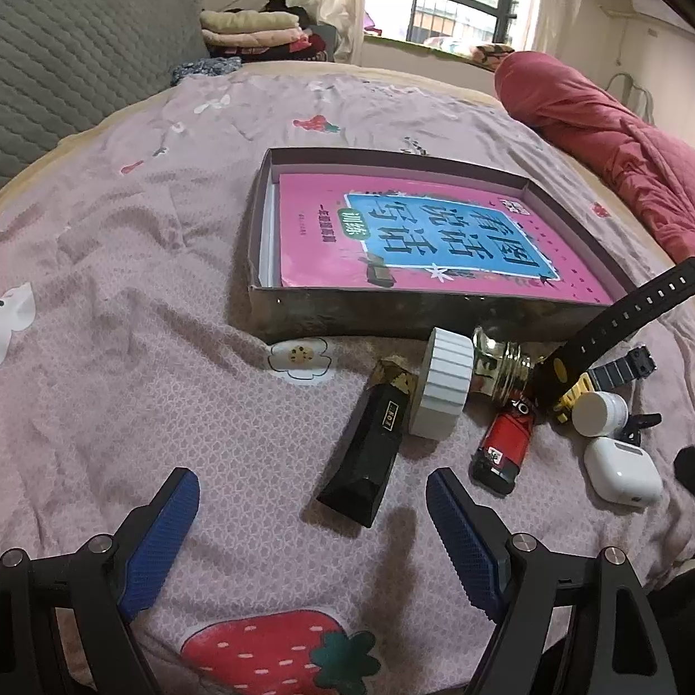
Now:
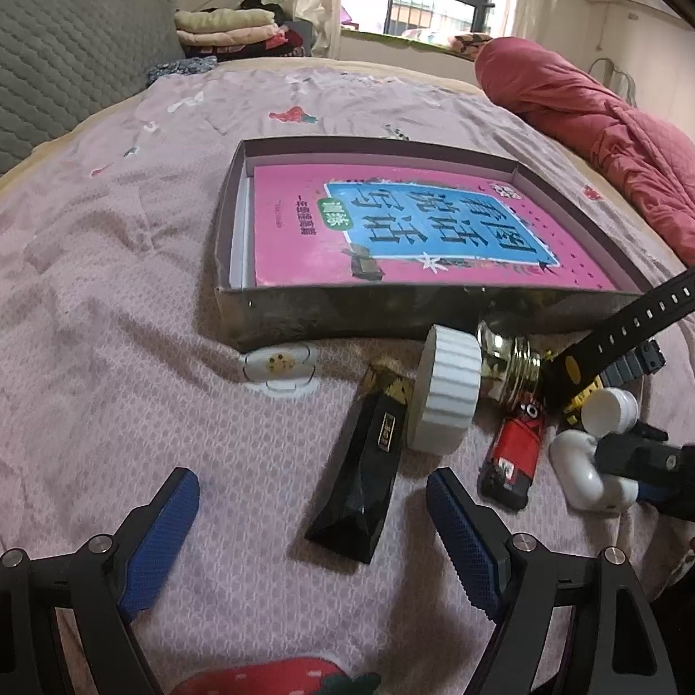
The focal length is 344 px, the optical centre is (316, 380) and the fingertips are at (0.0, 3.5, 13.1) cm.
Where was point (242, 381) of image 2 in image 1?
[267, 368]
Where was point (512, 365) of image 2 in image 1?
[503, 365]
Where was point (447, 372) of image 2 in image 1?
[443, 367]
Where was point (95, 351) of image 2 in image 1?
[135, 336]
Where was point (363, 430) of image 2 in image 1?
[370, 414]
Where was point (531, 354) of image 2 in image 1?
[522, 357]
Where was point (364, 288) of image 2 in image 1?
[377, 293]
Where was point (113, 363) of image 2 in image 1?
[151, 347]
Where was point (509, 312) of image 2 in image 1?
[507, 320]
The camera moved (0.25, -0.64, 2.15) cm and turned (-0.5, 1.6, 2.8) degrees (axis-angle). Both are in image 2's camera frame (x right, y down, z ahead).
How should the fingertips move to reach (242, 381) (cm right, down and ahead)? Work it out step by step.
Match in image 1: (267, 368)
Lens distortion: small
Corrected for the turn = (267, 368) rotated by (0.5, -1.6, -2.8) degrees = (257, 368)
Disparity in x = 257 - 242 = 15 px
Pixels from centre = 257 - 316 = -59 px
Depth = (focal length · move right - pixels from centre · move ahead) / disparity = (344 · 0.25 - (-59) · 2.15) / 15 = (86 - (-126.85)) / 15 = 212.85 / 15 = 14.2 cm
Right of the camera = (x - centre x) · depth / focal length = (242 - 316) · 14.2 / 344 = -3.1 cm
Down from the camera = (y - centre y) · depth / focal length = (381 - 380) · 14.2 / 344 = 0.0 cm
From the fingertips = (right, down, depth) - fingertips = (-3.1, 0.0, 14.2) - (0.0, 3.5, 13.1) = (-3.1, -3.5, 1.1) cm
If I closed now, would that point be between the fingertips? no
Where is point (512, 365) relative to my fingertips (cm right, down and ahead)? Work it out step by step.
Match in image 1: (503, 365)
Lens distortion: large, but it mostly cancels out here
Corrected for the turn = (503, 365) rotated by (0.5, -1.6, -2.8) degrees = (490, 353)
Disparity in x = 490 - 512 = -22 px
Pixels from centre = 490 - 316 = 174 px
Depth = (focal length · move right - pixels from centre · move ahead) / disparity = (344 · 0.25 - 174 · 2.15) / (-22) = (86 - 374.1) / (-22) = -288.1 / (-22) = 13.1 cm
Right of the camera ≈ 8.5 cm
Down from the camera ≈ -0.7 cm
From the fingertips = (right, down, depth) - fingertips = (8.5, -0.7, 13.1) - (0.0, 3.5, 13.1) = (8.5, -4.2, 0.0) cm
If I closed now, would that point be between the fingertips? no
